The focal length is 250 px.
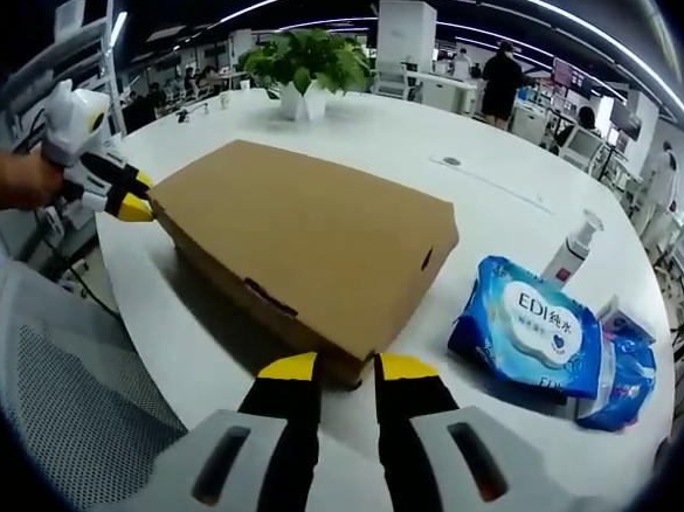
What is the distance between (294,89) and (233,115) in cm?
37.2

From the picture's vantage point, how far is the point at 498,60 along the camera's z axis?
59.63 inches

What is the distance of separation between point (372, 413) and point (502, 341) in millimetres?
119

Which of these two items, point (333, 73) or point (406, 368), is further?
point (333, 73)

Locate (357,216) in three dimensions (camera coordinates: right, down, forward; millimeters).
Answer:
(11, -28, 173)

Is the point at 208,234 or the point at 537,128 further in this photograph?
the point at 537,128

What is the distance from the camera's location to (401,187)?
20.1cm

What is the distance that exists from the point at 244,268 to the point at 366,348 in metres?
0.084

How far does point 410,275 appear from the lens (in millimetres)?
138

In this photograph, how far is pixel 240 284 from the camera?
14.2 cm

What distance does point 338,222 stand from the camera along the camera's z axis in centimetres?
16.9

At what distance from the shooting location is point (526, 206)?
362mm

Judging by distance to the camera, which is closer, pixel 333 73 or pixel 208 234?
pixel 208 234

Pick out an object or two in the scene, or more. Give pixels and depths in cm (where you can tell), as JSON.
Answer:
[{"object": "small pump bottle", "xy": [571, 249]}, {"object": "white pot", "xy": [304, 98]}, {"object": "big white table", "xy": [216, 309], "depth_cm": 22.2}, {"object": "closed brown cardboard shoe box", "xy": [304, 244], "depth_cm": 15.3}]

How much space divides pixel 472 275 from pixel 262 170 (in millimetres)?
256

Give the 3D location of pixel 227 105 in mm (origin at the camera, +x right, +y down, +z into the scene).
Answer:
(-541, -695, 902)

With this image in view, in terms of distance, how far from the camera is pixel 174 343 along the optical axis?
0.192 m

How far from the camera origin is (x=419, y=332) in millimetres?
210
